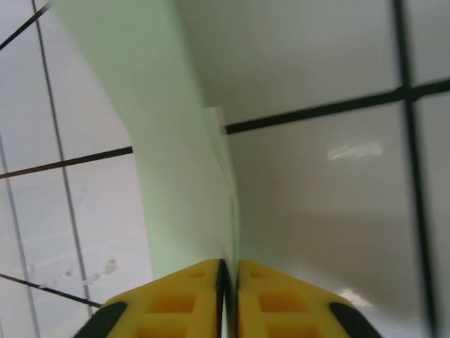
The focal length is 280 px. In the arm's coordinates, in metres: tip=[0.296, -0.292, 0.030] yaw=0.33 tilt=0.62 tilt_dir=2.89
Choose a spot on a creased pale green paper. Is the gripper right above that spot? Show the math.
Creased pale green paper: pixel (130, 41)
Where the gripper would land: (258, 246)
Offset right in the image ≈ -0.072 m
Offset up in the image ≈ 0.092 m
Image right, in the arm's axes = (cos(yaw), sin(yaw)) = (cos(0.33), sin(0.33)) = (0.946, 0.324)
Image up, in the arm's axes = (-sin(yaw), cos(yaw)) = (-0.324, 0.946)
Move = offset right × image right + offset up × image up = -0.072 × (0.946, 0.324) + 0.092 × (-0.324, 0.946) = (-0.098, 0.064) m
Target = tip + move = (0.296, -0.292) + (-0.098, 0.064) = (0.198, -0.228) m
Distance to move = √((-0.098)² + 0.064²) = 0.117 m
Lined up (within 0.02 m)? 0.117 ≥ 0.02, so no
